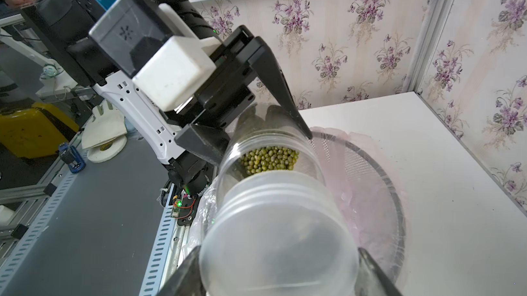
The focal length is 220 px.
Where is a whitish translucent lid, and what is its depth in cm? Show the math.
Position in the image: (278, 252)
Opposite edges: (204, 285), (344, 223)
Size in pixels = sqrt((344 - 204)^2 + (285 - 223)^2) = 153 px
True size: about 5.9 cm
Distance from the camera = focal length * true size / size in pixels = 220 * 5.9 / 153 = 8.5 cm
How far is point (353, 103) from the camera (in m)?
0.801
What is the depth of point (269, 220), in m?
0.081
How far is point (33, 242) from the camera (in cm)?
55.6
